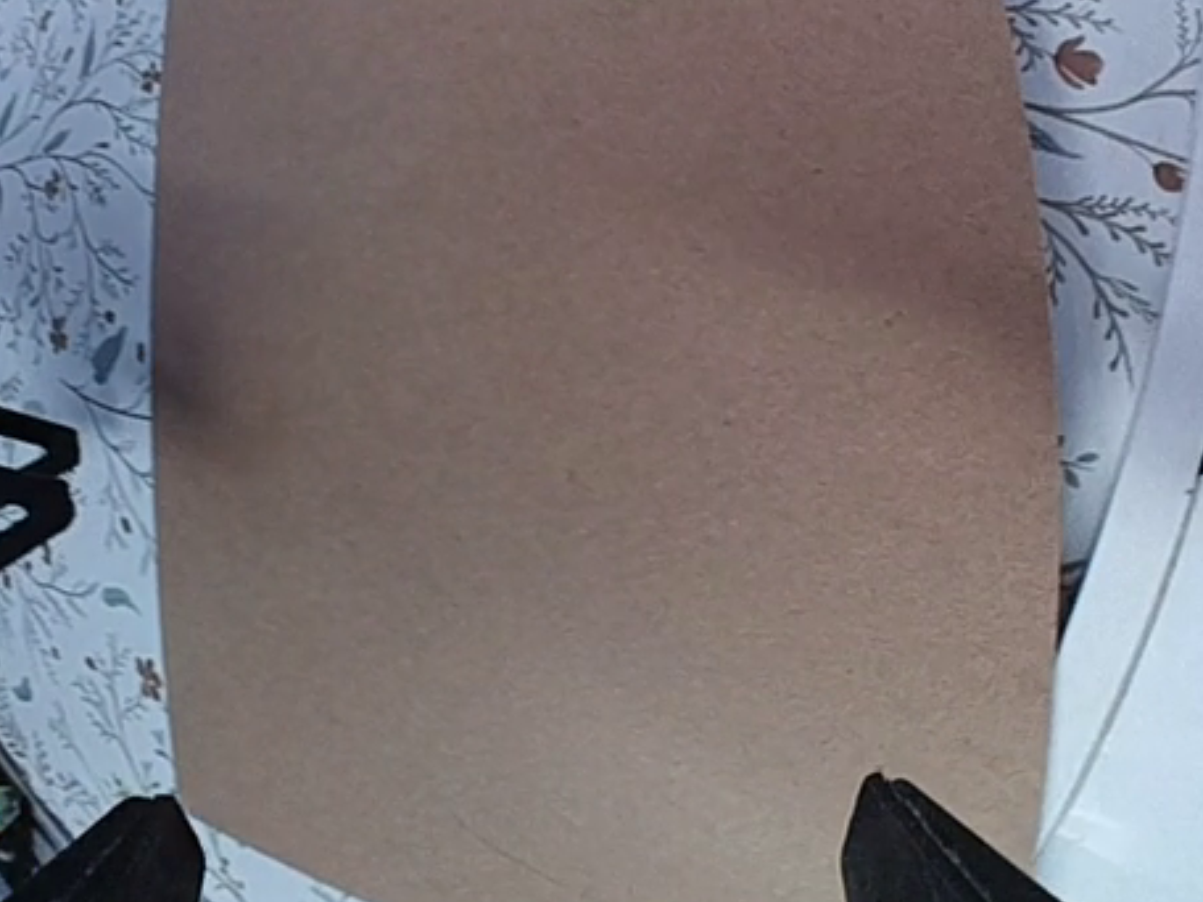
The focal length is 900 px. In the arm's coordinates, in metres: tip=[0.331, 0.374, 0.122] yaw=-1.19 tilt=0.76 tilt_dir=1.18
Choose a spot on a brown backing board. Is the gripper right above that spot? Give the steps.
Brown backing board: at (608, 431)
Spot straight below the gripper: (786, 655)
Error right in the picture ≈ -0.043 m
Error up in the picture ≈ 0.049 m
Picture right, in the arm's axes = (cos(yaw), sin(yaw)) = (cos(-1.19), sin(-1.19)) = (0.372, -0.928)
Picture up, in the arm's axes = (-sin(yaw), cos(yaw)) = (0.928, 0.372)
Move = error right * picture right + error up * picture up = -0.043 * (0.372, -0.928) + 0.049 * (0.928, 0.372) = (0.029, 0.058) m
New position = tip + move = (0.331, 0.374) + (0.029, 0.058) = (0.360, 0.432) m
Length of the move = sqrt(0.029^2 + 0.058^2) = 0.065 m
Lined up (within 0.02 m)? 0.065 >= 0.02, so no
